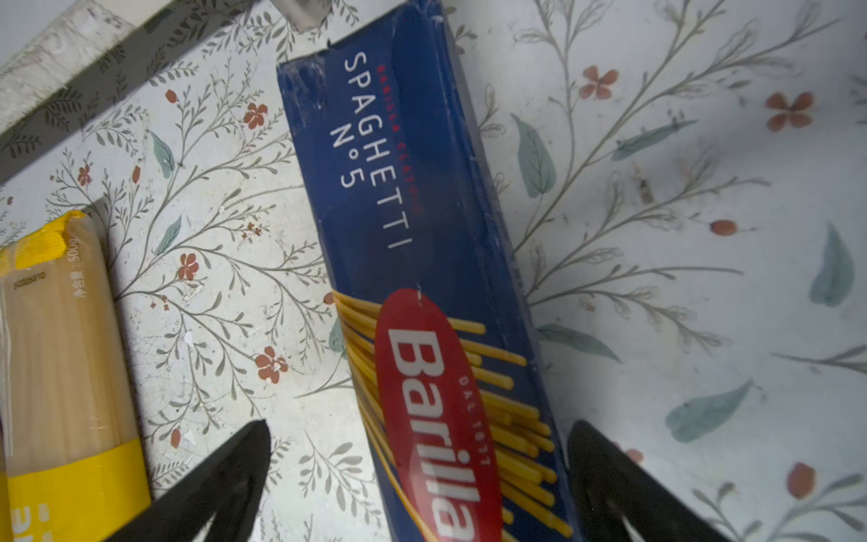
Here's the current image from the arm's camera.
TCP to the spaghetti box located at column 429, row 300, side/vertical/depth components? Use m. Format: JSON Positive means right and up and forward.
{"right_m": 0.005, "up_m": 0.034, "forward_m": 0.021}
